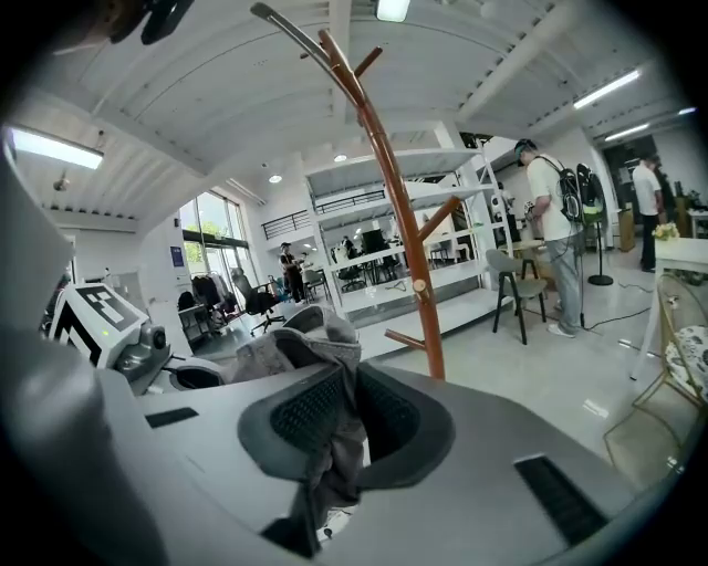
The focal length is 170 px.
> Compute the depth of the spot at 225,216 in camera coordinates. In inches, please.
201.3 inches from the camera.
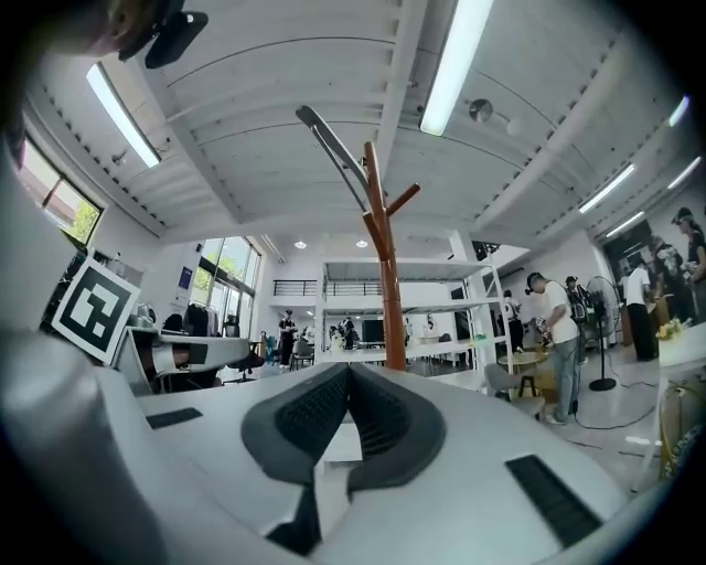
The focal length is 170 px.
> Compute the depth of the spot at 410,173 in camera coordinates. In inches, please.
68.3 inches from the camera.
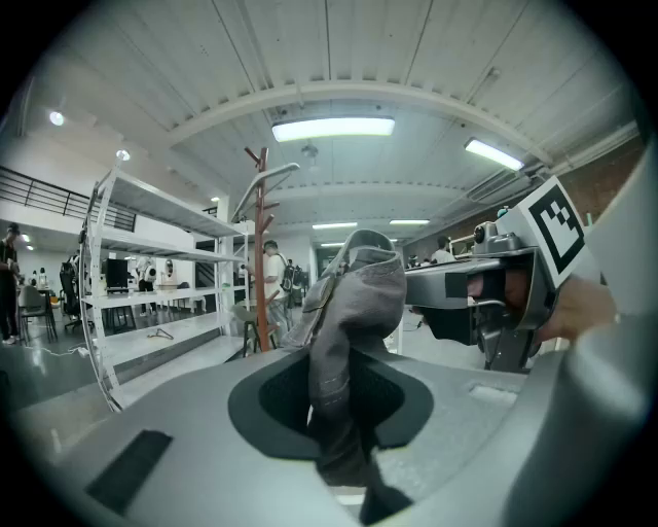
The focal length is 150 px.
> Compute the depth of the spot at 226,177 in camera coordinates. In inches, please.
89.0 inches from the camera.
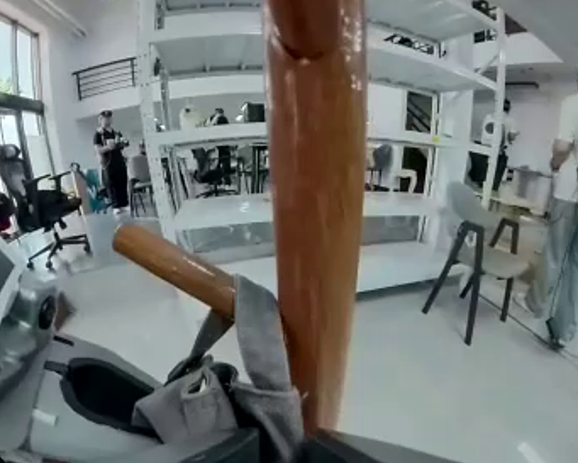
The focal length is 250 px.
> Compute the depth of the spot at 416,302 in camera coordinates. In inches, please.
62.6 inches from the camera.
